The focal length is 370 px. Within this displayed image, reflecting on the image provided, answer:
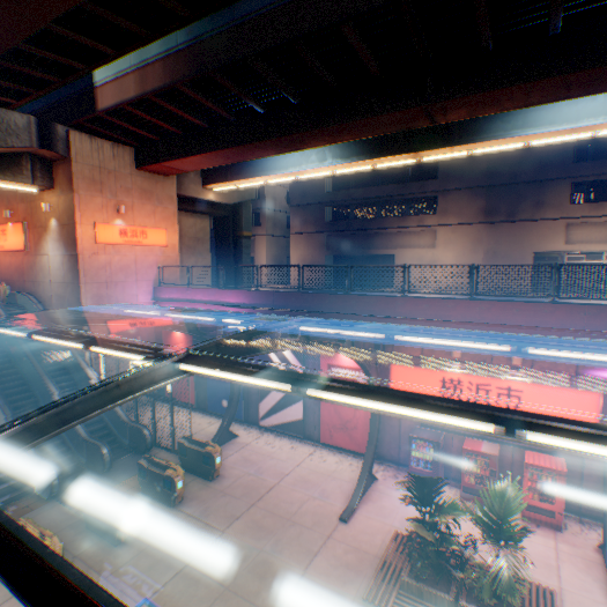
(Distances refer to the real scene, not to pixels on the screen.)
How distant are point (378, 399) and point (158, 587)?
9.50 m

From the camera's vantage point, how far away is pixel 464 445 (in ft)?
43.0

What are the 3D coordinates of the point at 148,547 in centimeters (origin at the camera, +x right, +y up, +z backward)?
(-468, -735, -1106)

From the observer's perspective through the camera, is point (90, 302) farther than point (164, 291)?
No

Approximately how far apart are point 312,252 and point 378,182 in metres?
9.74

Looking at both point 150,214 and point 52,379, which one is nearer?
point 52,379

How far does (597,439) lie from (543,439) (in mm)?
486

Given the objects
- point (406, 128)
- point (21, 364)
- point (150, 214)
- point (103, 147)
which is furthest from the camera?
point (150, 214)

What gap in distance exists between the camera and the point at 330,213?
39769 millimetres

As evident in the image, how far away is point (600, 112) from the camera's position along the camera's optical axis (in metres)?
14.7

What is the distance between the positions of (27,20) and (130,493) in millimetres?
14450

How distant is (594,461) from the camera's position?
39.4 ft

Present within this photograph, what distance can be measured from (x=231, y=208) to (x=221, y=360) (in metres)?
26.9

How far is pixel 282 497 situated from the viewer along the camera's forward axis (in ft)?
44.1

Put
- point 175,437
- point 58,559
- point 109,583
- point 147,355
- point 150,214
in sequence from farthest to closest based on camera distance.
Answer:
point 150,214 → point 175,437 → point 109,583 → point 147,355 → point 58,559

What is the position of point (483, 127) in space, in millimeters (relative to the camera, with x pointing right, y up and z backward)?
(8122, 7925, -16821)

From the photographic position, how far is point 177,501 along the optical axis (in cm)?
1309

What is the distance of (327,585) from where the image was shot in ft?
32.0

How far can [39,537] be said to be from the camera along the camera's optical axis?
250 cm

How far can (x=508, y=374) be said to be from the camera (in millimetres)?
13057

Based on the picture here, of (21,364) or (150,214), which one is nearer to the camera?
(21,364)

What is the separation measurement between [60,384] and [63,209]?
8.89 metres

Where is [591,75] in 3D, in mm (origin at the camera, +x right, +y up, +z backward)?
(8387, 6641, -10919)
